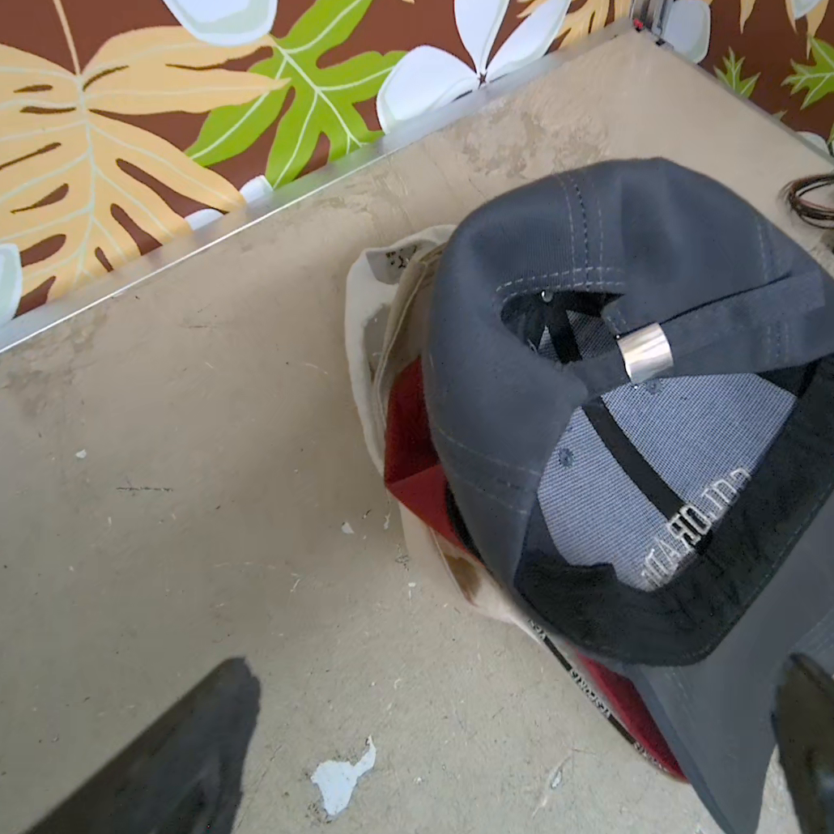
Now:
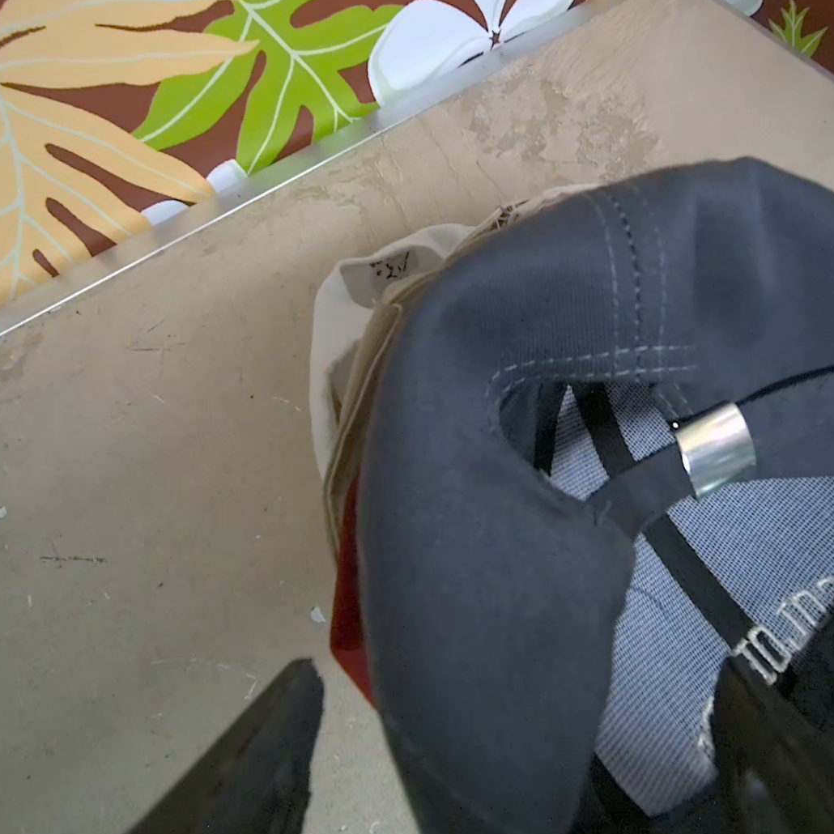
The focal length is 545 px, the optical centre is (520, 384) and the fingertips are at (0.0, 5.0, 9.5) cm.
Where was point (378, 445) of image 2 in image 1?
[435, 307]
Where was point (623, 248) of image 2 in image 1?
[576, 205]
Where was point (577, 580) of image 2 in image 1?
[550, 384]
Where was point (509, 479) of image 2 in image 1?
[510, 337]
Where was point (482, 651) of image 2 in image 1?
[499, 398]
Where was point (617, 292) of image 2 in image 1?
[573, 232]
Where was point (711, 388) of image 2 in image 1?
[641, 312]
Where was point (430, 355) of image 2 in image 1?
[464, 258]
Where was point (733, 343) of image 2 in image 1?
[655, 282]
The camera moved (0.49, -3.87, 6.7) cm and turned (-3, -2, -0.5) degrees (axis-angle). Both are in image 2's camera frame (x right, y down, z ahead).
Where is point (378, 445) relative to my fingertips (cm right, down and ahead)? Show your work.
Match in image 1: (435, 307)
Lens distortion: small
Corrected for the turn = (435, 307) rotated by (3, 2, 0.5) degrees = (455, 277)
Disparity in y = 277 - 445 = -168 px
Pixels from centre = 277 - 384 = -107 px
Depth = (focal length · move down - pixels from centre · move ahead) / disparity = (545 · (-3.87) - (-107) · 6.7) / (-168) = (-2109.15 - (-716.9)) / (-168) = -1392.25 / (-168) = 8.3 cm
Right of the camera = (x - centre x) · depth / focal length = (378 - 520) · 8.3 / 545 = -2.2 cm
Down from the camera = (y - centre y) · depth / focal length = (445 - 384) · 8.3 / 545 = 0.9 cm
From the fingertips = (right, down, depth) - fingertips = (-2.2, 0.9, 8.3) - (0.0, 5.0, 9.5) = (-2.2, -4.1, -1.2) cm
Between the fingers? no
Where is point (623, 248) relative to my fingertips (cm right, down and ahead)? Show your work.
Match in image 1: (576, 205)
Lens distortion: small, but non-square pixels can throw off triangulation
Estimated depth ≈ 10.7 cm
Right of the camera ≈ 2.0 cm
Down from the camera ≈ -2.5 cm
From the fingertips = (right, down, depth) - fingertips = (2.0, -2.5, 10.7) - (0.0, 5.0, 9.5) = (2.0, -7.5, 1.2) cm
Between the fingers? no
